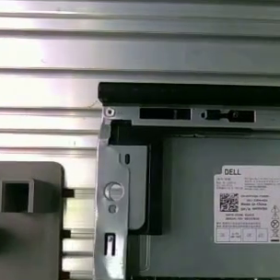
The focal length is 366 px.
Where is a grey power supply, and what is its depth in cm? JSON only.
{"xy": [267, 206], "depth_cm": 20.0}
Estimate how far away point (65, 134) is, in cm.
35.8
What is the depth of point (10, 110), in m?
0.359
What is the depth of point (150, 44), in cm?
36.6
